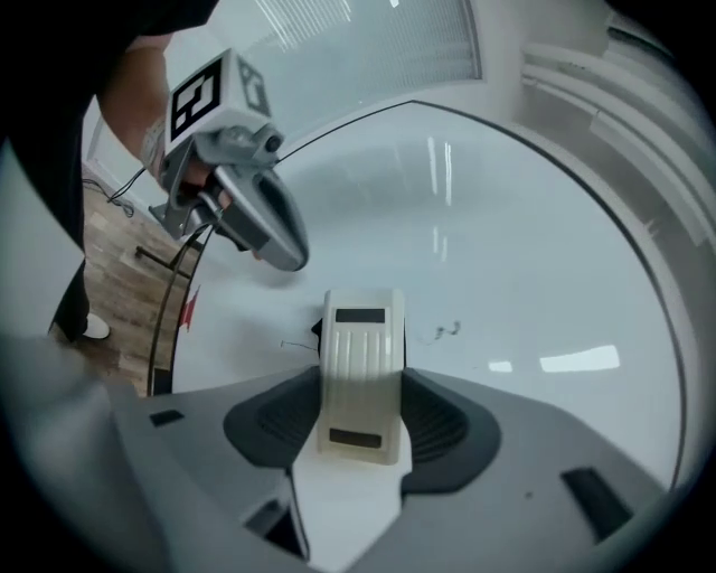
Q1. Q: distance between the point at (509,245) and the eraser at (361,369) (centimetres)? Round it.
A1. Roughly 18 centimetres

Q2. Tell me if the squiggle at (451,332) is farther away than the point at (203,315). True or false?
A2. False

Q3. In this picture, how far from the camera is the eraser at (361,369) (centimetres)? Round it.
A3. Roughly 9 centimetres

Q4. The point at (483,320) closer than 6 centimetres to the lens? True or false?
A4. False

